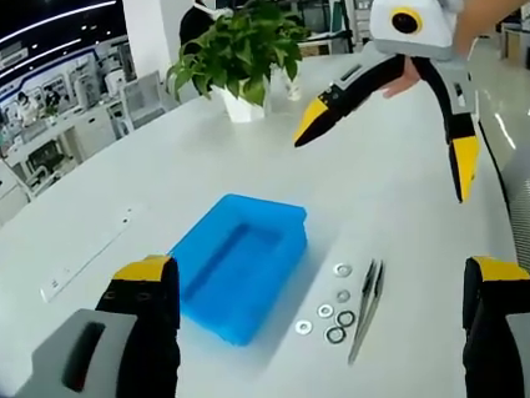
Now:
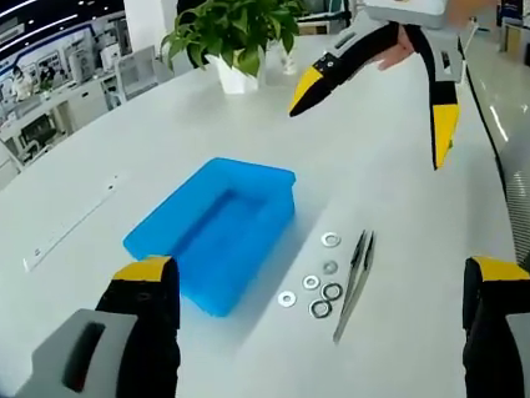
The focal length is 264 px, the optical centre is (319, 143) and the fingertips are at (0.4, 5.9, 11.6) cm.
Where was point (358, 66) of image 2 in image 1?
[364, 97]
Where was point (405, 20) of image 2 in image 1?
[414, 53]
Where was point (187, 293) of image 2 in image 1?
[208, 324]
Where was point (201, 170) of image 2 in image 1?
[215, 207]
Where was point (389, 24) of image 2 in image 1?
[396, 56]
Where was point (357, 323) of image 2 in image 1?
[370, 347]
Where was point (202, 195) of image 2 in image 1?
[218, 231]
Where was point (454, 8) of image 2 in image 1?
[461, 37]
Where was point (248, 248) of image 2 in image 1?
[265, 283]
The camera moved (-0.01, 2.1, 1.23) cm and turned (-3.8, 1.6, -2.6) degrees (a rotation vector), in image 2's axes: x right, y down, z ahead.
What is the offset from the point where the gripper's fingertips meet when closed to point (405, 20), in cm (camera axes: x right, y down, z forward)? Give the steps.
Match in image 1: (414, 53)
Lens distortion: too large to triangulate
Depth by eye ≈ 21.1 cm
Right of the camera ≈ 7.8 cm
Down from the camera ≈ -11.1 cm
From the fingertips = (right, down, depth) - fingertips = (7.8, -11.1, 21.1) - (0.4, 5.9, 11.6) = (7.4, -17.0, 9.5) cm
If I closed now, would that point be between the fingertips? no
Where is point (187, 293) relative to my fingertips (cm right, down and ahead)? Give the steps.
Match in image 1: (208, 324)
Lens distortion: too large to triangulate
Depth by eye ≈ 15.4 cm
Right of the camera ≈ -9.7 cm
Down from the camera ≈ 11.1 cm
From the fingertips = (right, down, depth) - fingertips = (-9.7, 11.1, 15.4) - (0.4, 5.9, 11.6) = (-10.1, 5.2, 3.8) cm
If I closed now, would that point be between the fingertips? no
